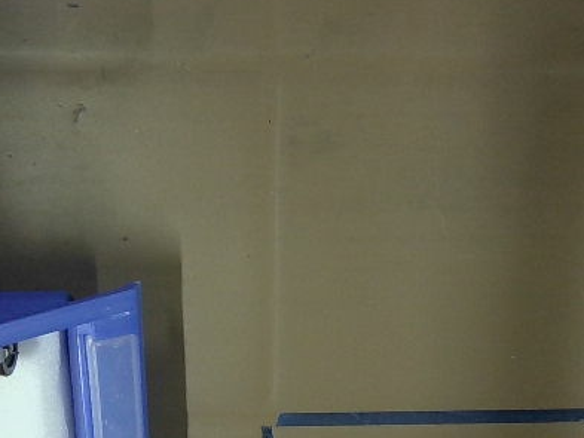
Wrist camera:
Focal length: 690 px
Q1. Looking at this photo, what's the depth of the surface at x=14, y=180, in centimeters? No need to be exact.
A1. Close to 42 cm.

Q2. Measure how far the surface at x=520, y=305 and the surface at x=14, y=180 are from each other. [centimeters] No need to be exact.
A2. 34 cm or so.

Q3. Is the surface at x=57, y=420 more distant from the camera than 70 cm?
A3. no

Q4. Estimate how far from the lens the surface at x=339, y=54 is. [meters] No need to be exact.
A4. About 0.42 m.

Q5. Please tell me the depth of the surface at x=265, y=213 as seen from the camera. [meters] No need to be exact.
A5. Estimated at 0.44 m.

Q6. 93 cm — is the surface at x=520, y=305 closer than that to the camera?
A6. yes

